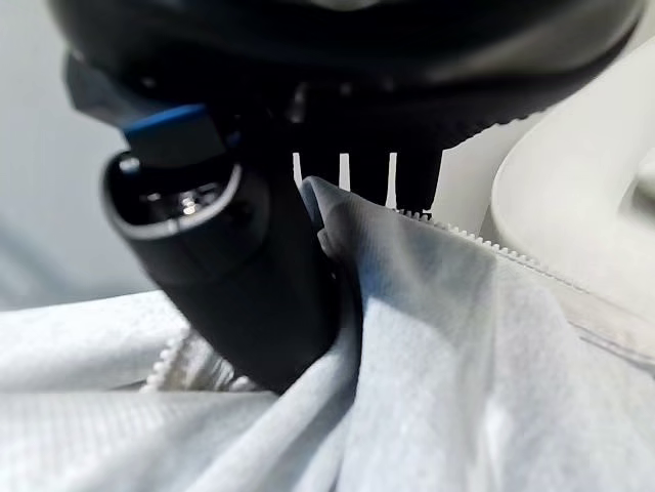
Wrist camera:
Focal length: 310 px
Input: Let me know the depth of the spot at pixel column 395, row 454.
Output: 6 centimeters
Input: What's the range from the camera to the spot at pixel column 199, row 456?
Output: 7 centimeters
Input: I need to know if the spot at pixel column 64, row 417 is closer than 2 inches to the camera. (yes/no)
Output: no
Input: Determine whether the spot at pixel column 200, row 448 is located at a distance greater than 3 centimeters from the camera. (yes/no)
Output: yes
